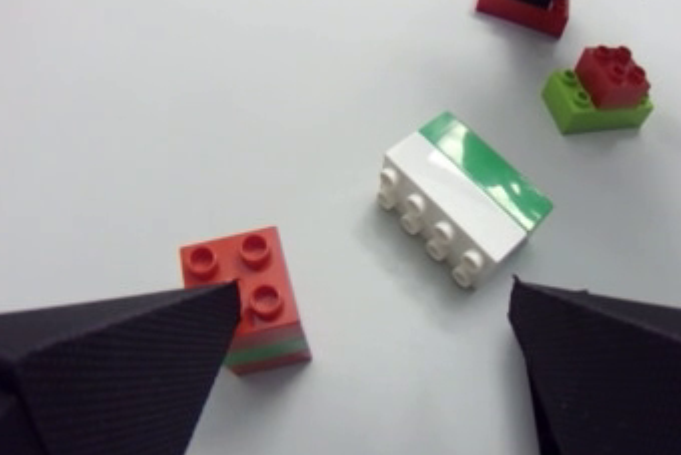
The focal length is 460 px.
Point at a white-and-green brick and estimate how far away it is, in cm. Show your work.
Position in the image: (465, 201)
Endpoints: (402, 141), (513, 252)
Span in the image = sqrt((513 - 402)^2 + (252 - 141)^2) = 157 px
Physical span: about 6.3 cm
Depth = focal length * physical span / span in the image = 460 * 6.3 / 157 = 18.5 cm
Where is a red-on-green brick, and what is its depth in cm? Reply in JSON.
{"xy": [249, 295], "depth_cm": 11.9}
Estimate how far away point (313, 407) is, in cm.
15.6
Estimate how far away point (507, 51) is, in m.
0.28
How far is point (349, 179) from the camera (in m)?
0.21
